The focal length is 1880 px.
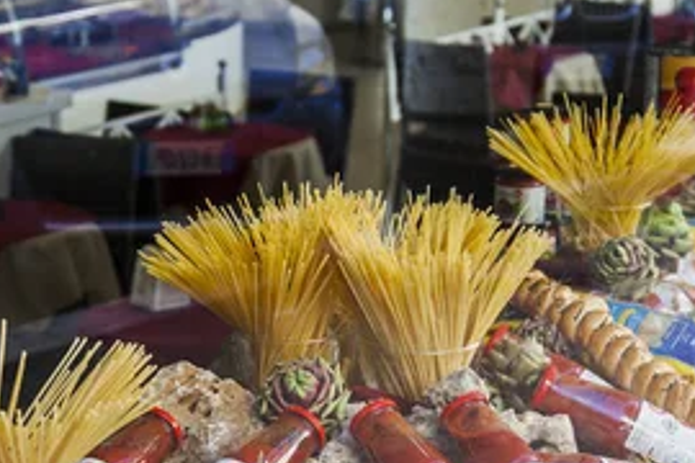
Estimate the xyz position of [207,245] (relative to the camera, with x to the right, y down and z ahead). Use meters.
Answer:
(-0.14, 0.01, 1.92)

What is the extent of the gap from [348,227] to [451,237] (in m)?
0.11

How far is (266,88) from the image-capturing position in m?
7.98

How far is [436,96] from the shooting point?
20.6ft

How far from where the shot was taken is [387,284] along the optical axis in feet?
6.17

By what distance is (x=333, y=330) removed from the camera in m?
1.92

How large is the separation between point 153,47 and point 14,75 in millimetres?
1333

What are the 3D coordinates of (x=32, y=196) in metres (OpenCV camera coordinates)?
(-0.97, -0.11, 5.71)

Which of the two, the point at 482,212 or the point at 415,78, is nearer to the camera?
the point at 482,212

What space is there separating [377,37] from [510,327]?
6945 millimetres

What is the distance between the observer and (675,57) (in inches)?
109

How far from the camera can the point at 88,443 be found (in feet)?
5.07

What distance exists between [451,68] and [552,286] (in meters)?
4.37

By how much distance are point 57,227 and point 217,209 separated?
3094 mm

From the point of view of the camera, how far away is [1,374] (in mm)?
1590

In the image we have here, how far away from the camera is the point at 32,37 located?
7.04 m

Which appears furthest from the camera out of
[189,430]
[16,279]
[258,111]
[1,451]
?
[258,111]

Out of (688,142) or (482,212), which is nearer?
(482,212)

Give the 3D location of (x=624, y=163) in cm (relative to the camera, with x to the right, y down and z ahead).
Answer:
(34, -8, 235)

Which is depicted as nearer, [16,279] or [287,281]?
[287,281]

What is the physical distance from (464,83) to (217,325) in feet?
14.1

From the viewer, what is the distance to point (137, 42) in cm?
746

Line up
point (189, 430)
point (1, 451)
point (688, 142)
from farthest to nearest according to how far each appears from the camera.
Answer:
point (688, 142) > point (189, 430) > point (1, 451)
